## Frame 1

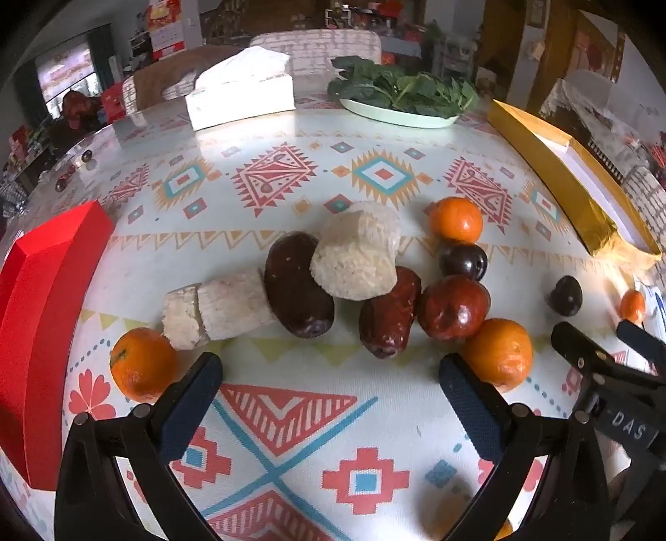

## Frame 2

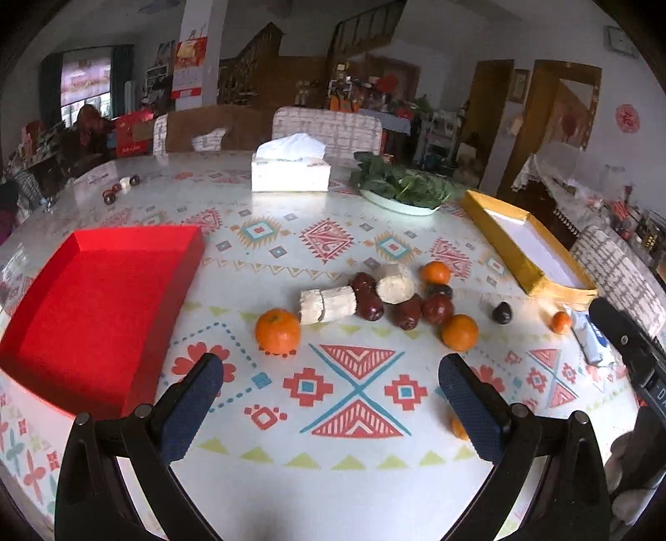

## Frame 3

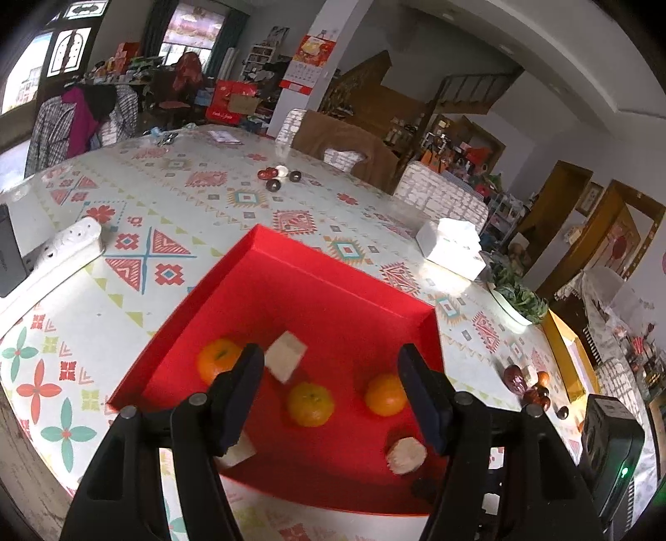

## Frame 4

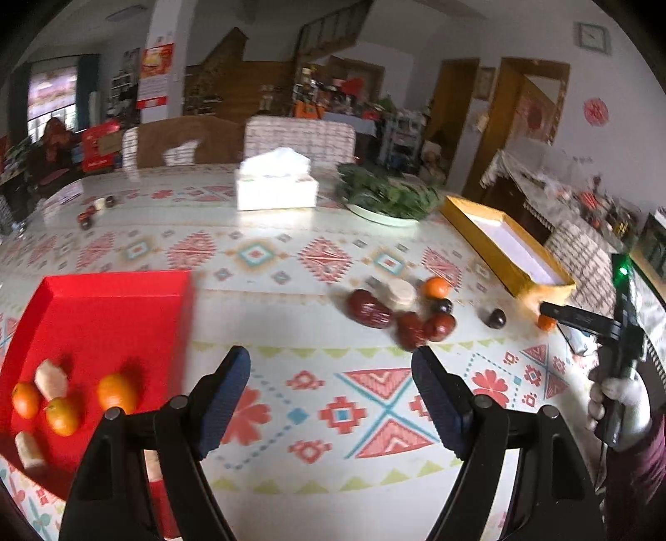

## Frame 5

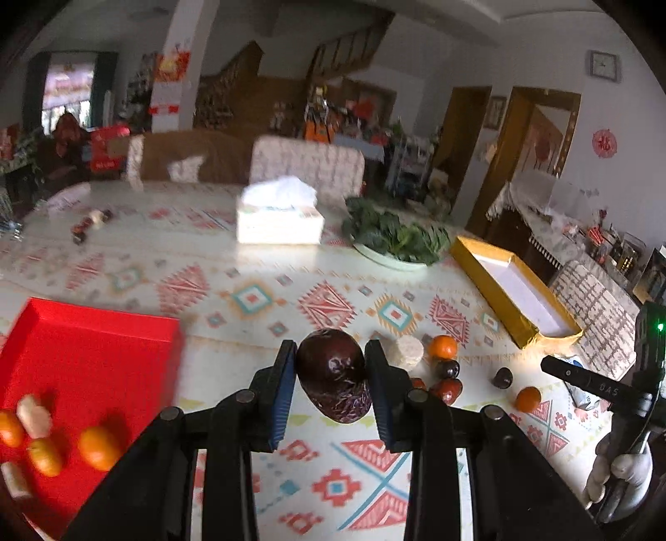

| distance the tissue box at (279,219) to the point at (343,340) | 304 millimeters |
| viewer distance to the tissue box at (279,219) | 379 millimeters |
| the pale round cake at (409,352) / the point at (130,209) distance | 587 millimeters |
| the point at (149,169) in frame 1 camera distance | 221 millimeters |
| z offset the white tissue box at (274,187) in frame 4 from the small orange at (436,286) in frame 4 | 110 millimeters |
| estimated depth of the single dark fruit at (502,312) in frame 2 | 248 millimeters |
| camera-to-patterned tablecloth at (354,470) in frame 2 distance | 138 millimeters |
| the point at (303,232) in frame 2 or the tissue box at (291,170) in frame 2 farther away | The tissue box at (291,170) in frame 2 |
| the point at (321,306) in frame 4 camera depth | 270 millimeters |
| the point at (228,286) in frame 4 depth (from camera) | 269 millimeters |
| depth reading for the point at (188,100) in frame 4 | 2208 millimeters |
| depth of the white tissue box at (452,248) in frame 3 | 451 millimeters |
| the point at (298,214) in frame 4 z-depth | 425 millimeters |
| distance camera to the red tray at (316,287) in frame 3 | 283 millimeters |
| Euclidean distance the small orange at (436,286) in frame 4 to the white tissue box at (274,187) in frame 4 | 292 millimeters |
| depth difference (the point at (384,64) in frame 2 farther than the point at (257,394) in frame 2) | 2956 millimeters |
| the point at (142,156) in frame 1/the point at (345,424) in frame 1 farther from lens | The point at (142,156) in frame 1 |
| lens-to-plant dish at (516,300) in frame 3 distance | 466 millimeters |
